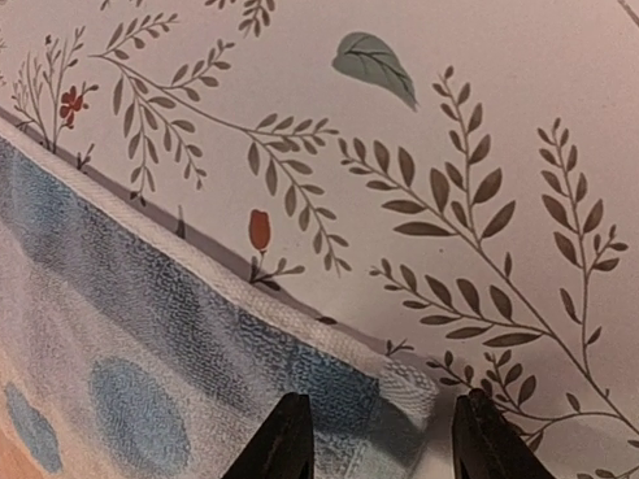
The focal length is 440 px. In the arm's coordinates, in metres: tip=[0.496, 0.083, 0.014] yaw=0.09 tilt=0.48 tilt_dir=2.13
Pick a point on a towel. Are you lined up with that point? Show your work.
Towel: pixel (122, 365)
Going straight down, the gripper lands at: (387, 400)
Gap right in the image: about -0.089 m
Gap up in the image: about -0.006 m (measured in the arm's xy plane; from this camera angle, the point appears above the landing spot)
Image right, in the arm's axes = (cos(yaw), sin(yaw)) = (cos(0.09), sin(0.09)) = (0.996, 0.090)
Image up, in the arm's axes = (-sin(yaw), cos(yaw)) = (-0.090, 0.996)
Move = gap right * image right + gap up * image up = -0.089 * (0.996, 0.090) + (-0.006) * (-0.090, 0.996) = (-0.088, -0.014) m
Target = tip + move = (0.496, 0.083) + (-0.088, -0.014) = (0.408, 0.069) m
Distance to move = sqrt((-0.088)^2 + (-0.014)^2) = 0.089 m
Lined up (within 0.02 m)? 0.089 >= 0.02, so no
